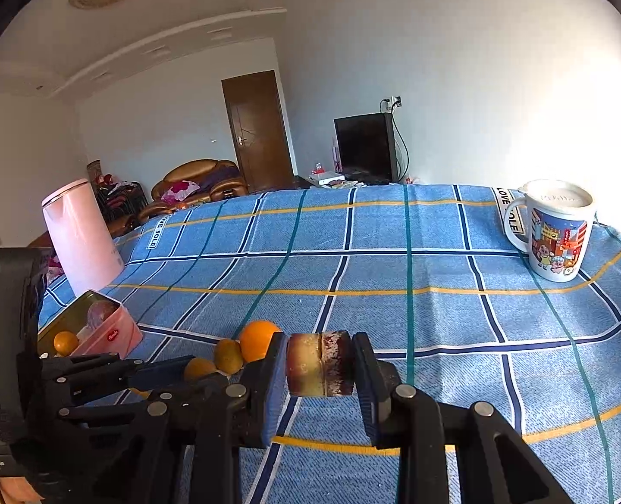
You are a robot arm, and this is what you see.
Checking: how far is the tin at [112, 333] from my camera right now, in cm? 21.2 cm
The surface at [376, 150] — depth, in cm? 157.2 cm
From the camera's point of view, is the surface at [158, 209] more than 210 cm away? yes
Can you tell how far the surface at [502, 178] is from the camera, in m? 0.927 m
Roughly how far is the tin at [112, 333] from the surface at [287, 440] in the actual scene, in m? 0.213 m
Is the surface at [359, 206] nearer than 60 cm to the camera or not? yes
